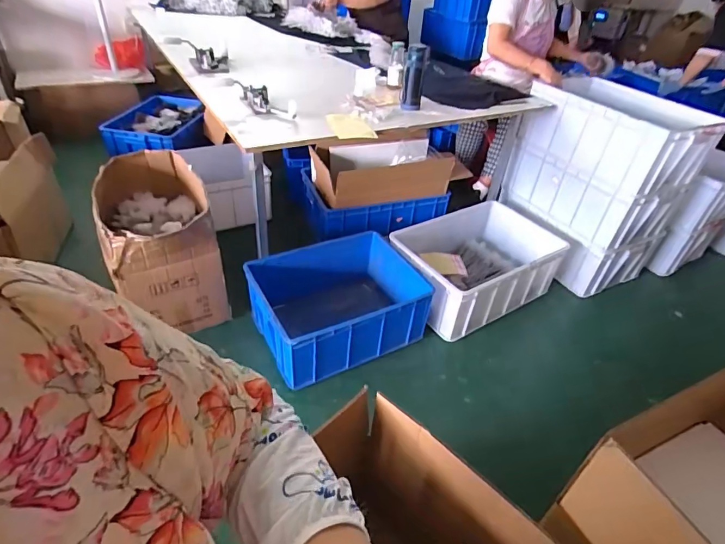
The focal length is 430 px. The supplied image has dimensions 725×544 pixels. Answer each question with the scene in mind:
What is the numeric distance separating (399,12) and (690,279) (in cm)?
208.4

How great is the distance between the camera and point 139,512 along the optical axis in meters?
0.188

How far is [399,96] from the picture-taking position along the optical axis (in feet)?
5.087

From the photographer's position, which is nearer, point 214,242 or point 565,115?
point 214,242

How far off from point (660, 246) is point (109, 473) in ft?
7.032

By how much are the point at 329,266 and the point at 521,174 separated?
92.8 cm

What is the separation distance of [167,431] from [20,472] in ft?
0.239

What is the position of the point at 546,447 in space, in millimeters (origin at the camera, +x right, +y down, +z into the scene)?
(555, 532, 1307)

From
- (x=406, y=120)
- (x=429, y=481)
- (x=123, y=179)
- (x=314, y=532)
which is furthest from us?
(x=123, y=179)

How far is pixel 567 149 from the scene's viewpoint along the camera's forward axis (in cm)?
165.1

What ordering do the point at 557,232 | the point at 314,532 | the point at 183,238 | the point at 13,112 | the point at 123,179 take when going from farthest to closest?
the point at 13,112 → the point at 557,232 → the point at 123,179 → the point at 183,238 → the point at 314,532

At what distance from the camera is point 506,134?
1.858 metres

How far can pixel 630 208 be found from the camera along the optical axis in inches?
59.55

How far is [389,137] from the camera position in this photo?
2064 mm

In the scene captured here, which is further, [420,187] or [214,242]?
[420,187]

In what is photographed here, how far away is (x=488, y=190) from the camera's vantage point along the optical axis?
2023mm

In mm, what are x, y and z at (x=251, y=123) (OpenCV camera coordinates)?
(-346, -463, 1345)

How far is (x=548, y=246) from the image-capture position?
5.969 ft

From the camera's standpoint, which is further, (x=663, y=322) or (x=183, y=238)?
(x=663, y=322)

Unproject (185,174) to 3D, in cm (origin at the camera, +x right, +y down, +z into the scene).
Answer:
(-61.7, -34.0, 150.8)

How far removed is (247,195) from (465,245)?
0.972 m

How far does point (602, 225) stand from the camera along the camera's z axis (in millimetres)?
1610

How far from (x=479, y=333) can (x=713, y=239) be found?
1297 mm
